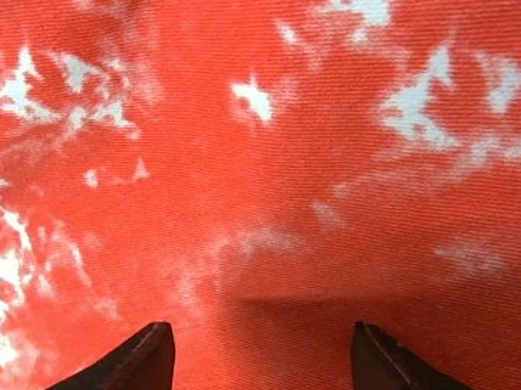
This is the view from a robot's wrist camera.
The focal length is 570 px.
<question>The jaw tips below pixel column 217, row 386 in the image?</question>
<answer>No.</answer>
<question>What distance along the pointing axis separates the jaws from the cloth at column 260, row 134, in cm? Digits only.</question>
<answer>3.7</answer>
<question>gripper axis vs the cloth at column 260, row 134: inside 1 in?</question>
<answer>No.</answer>
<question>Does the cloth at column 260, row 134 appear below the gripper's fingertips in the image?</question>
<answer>No.</answer>
